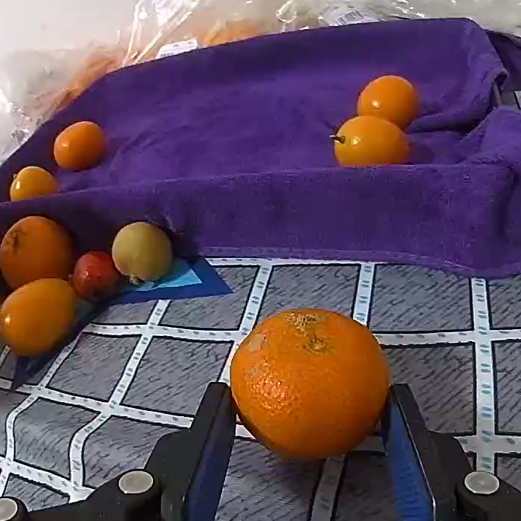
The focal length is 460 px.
<question>What width must the gripper clear to close on the orange located at (309,382)? Answer in m.</question>
<answer>0.038 m.</answer>
<question>Please tell me whether the yellow-green fruit located at (140,251) or the orange located at (309,382) is farther from the camera.</question>
<answer>The yellow-green fruit.</answer>
